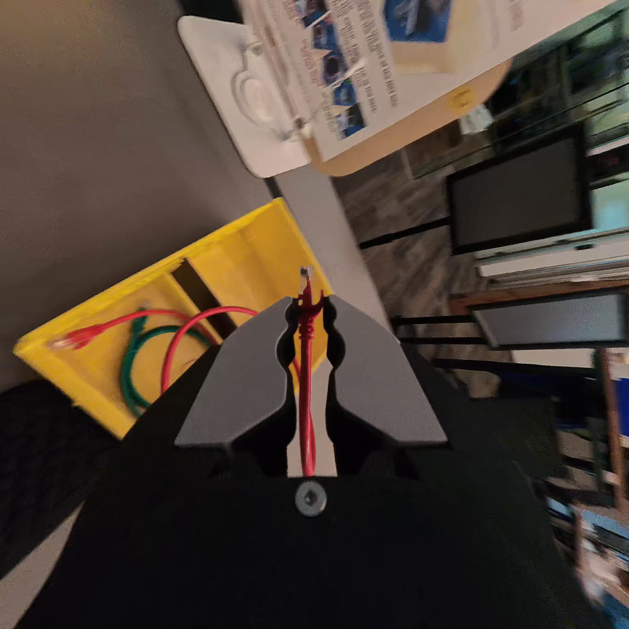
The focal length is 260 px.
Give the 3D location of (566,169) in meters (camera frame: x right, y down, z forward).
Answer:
(0.589, -0.339, 0.618)

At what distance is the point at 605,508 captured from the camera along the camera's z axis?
9.184 ft

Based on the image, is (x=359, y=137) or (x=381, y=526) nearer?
(x=381, y=526)

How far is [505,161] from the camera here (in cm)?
70.3

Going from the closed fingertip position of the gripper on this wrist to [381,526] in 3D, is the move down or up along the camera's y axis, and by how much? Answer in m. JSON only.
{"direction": "down", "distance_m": 0.044}

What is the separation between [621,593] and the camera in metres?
2.701

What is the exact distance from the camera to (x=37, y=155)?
0.265 meters

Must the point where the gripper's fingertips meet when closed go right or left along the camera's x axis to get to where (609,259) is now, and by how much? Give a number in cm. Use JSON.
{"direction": "right", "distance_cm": 362.5}

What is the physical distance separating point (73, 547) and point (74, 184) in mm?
367

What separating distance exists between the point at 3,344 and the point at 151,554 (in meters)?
0.325

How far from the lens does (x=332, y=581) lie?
0.041 metres

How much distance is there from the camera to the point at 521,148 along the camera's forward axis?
2.222 feet

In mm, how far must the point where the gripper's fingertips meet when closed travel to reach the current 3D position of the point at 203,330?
259

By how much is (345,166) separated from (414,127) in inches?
3.58

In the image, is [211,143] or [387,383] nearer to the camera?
[387,383]

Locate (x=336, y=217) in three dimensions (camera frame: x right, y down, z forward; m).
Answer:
(0.050, -0.216, 0.586)

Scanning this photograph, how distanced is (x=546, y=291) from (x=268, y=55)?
113.05 inches

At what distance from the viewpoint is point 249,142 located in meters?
0.435

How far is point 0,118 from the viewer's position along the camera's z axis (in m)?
0.249

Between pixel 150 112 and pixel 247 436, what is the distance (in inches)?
17.44

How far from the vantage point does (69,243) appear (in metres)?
0.278

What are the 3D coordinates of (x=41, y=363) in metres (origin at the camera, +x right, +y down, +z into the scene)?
(-0.229, 0.041, 0.221)

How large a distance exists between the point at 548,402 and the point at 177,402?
1.233m

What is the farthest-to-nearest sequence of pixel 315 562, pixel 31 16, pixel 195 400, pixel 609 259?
pixel 609 259 → pixel 31 16 → pixel 195 400 → pixel 315 562

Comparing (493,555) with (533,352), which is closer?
(493,555)

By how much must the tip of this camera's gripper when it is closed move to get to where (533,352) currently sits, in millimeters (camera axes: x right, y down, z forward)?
(3812, 671, 4447)

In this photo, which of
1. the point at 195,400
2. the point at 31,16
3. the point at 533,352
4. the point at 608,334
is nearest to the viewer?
the point at 195,400
